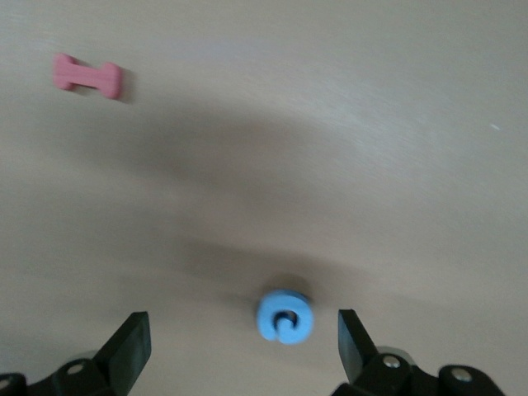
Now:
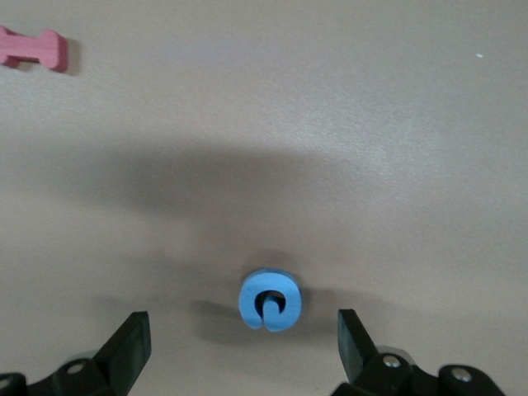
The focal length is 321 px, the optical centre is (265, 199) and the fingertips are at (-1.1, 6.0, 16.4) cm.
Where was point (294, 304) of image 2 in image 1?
[305, 323]
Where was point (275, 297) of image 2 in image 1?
[289, 316]
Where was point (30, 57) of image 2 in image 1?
[90, 85]
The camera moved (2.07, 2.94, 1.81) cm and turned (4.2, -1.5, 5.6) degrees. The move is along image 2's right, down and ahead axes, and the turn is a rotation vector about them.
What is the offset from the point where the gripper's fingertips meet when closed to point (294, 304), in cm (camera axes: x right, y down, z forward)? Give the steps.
In image 1: (305, 323)
Lens distortion: small
Without the rotation = (305, 323) rotated by (-4.2, 1.5, -5.6) degrees = (328, 346)
Shift in y = 346 - 304 = 42 px
Pixels from centre = 346 - 199 = 147 px
Depth = (focal length × move down - pixels from centre × move ahead) / shift = (321 × 2.94 - 147 × 1.81) / 42 = (943.74 - 266.07) / 42 = 677.67 / 42 = 16.1 cm
Right of the camera = (x - centre x) × depth / focal length = (294 - 265) × 16.1 / 321 = 1.5 cm
Down from the camera = (y - centre y) × depth / focal length = (304 - 199) × 16.1 / 321 = 5.3 cm
From the fingertips = (right, down, depth) - fingertips = (1.5, 5.3, 16.1) - (-1.1, 6.0, 16.4) = (2.6, -0.7, -0.3) cm
Would the fingertips close on that exact spot? maybe
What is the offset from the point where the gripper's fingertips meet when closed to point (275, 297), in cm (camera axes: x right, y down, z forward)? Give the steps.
In image 1: (289, 316)
Lens distortion: small
Without the rotation = (289, 316) rotated by (-4.2, 1.5, -5.6) degrees = (311, 340)
Shift in y = 340 - 297 = 43 px
Pixels from centre = 340 - 199 = 141 px
Depth = (focal length × move down - pixels from centre × move ahead) / shift = (321 × 2.94 - 141 × 1.81) / 43 = (943.74 - 255.21) / 43 = 688.53 / 43 = 16.0 cm
Right of the camera = (x - centre x) × depth / focal length = (275 - 265) × 16.0 / 321 = 0.5 cm
Down from the camera = (y - centre y) × depth / focal length = (297 - 199) × 16.0 / 321 = 4.9 cm
From the fingertips = (right, down, depth) - fingertips = (0.5, 4.9, 16.0) - (-1.1, 6.0, 16.4) = (1.6, -1.1, -0.4) cm
Would the fingertips close on that exact spot? maybe
